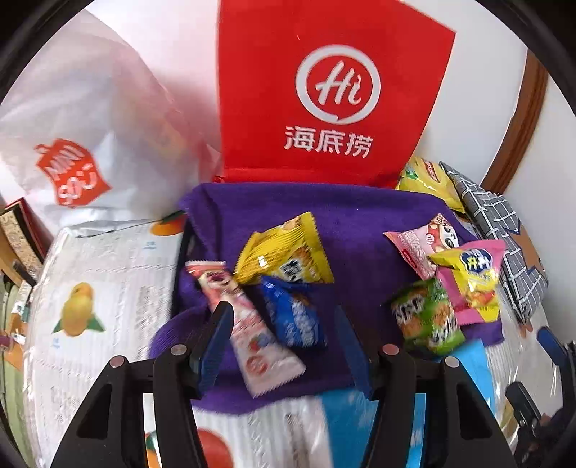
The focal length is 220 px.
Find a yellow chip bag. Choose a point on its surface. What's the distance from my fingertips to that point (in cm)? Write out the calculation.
Where the fingertips would meet: pixel (283, 307), depth ≈ 13.1 cm
Yellow chip bag: pixel (288, 252), depth ≈ 16.5 cm
Ahead = object depth − fingertip depth = 16.5 − 13.1 = 3.4 cm
Right of the fingertips ≈ 0.4 cm
Down from the fingertips ≈ -3.3 cm
Straight-line distance = √(ahead² + right² + down²) = √(3.4² + 0.4² + (-3.3)²) = 4.8 cm
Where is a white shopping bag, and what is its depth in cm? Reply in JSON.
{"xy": [122, 142], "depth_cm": 13.5}
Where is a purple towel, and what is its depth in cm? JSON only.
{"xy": [352, 216], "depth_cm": 26.3}
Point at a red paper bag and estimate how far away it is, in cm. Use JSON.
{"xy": [328, 88], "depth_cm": 16.1}
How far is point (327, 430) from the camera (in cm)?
8.7
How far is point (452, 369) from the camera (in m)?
0.055
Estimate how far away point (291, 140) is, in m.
0.207
